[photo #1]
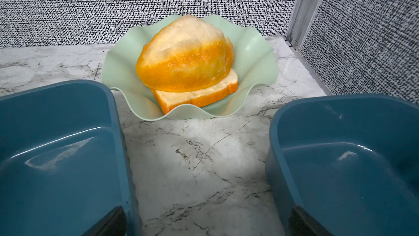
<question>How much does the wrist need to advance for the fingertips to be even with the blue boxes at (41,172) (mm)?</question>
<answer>about 78mm</answer>
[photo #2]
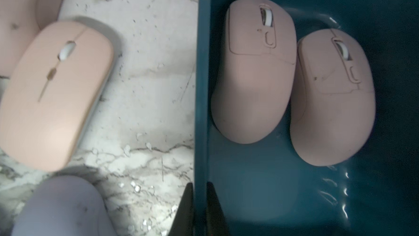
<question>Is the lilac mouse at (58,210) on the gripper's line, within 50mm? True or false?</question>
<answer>false</answer>
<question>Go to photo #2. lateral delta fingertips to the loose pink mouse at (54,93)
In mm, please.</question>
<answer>left: 106mm</answer>
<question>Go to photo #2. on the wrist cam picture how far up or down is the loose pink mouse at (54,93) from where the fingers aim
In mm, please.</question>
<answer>up: 44mm</answer>
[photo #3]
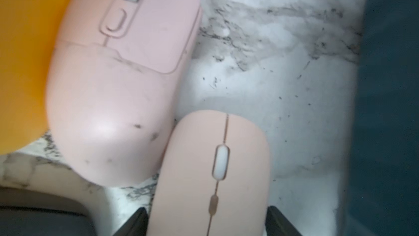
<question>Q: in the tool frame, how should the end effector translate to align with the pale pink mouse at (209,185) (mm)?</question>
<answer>left: 1mm and up: 31mm</answer>
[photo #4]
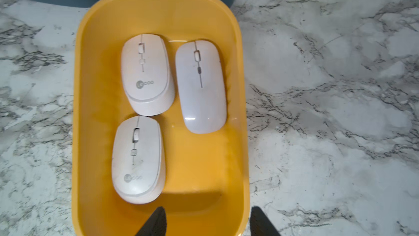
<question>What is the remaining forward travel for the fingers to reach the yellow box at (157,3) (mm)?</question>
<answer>about 141mm</answer>
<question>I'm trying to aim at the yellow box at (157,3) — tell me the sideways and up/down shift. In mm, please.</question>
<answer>left: 55mm and up: 114mm</answer>
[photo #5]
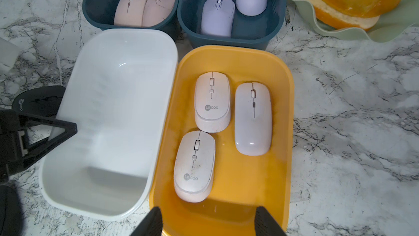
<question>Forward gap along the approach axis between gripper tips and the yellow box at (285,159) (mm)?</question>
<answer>about 100mm</answer>
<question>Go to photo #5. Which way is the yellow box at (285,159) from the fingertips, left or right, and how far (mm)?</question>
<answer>right: 89mm</answer>
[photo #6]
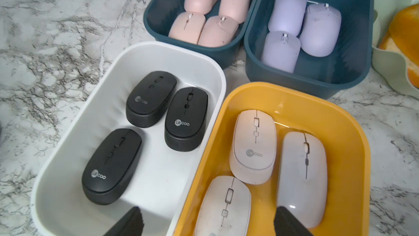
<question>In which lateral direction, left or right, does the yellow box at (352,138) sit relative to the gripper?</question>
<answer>right</answer>
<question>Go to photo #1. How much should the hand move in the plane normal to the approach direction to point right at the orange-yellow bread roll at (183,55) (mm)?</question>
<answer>left: 32mm and up: 68mm</answer>
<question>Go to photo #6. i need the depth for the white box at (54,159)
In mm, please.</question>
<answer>about 192mm</answer>
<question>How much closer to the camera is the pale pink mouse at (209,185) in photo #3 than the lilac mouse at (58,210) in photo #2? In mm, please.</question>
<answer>45mm</answer>
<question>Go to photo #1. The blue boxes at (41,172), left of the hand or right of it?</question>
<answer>left</answer>
